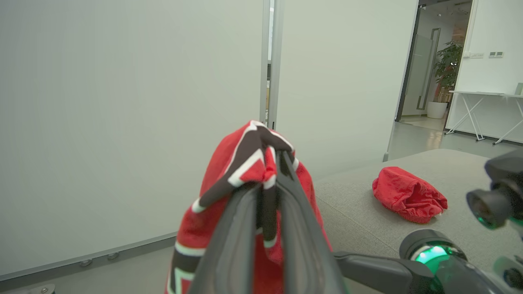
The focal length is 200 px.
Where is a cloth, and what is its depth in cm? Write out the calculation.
Location: (405, 194)
Endpoints: (399, 213), (419, 178)
Size in pixels = √((419 − 399)² + (213 − 178)²) = 40 px
Actual size ≈ 9.4 cm
Distance = focal length × actual size / size in pixels = 200 × 9.4 / 40 = 47.0 cm
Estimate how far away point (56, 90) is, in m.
0.511
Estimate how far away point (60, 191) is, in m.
0.572
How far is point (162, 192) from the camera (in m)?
0.725
